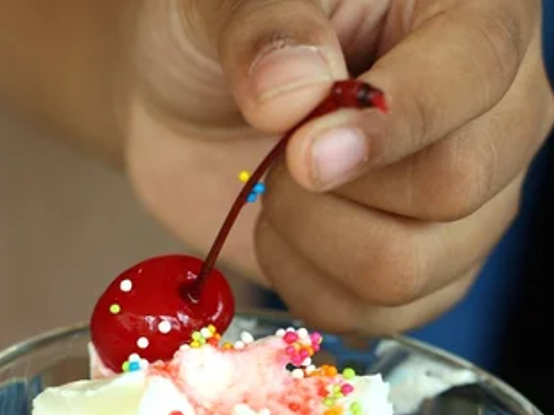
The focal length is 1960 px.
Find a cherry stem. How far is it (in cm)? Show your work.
Pixel: (325, 107)
Edges: (182, 291), (359, 80)
Size in the image = √((359 - 182)² + (291 - 80)²) = 275 px
Physical size ≈ 4.2 cm
Depth = focal length × physical size / size in the image = 1960 × 4.2 / 275 = 29.9 cm
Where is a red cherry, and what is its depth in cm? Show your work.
Pixel: (183, 279)
Edges: (105, 364), (368, 84)
Size in the image = √((368 - 105)² + (364 - 84)²) = 384 px
Physical size ≈ 6.2 cm
Depth = focal length × physical size / size in the image = 1960 × 6.2 / 384 = 31.6 cm
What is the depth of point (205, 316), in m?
0.317
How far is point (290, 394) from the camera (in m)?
0.312
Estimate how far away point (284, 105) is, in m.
0.301
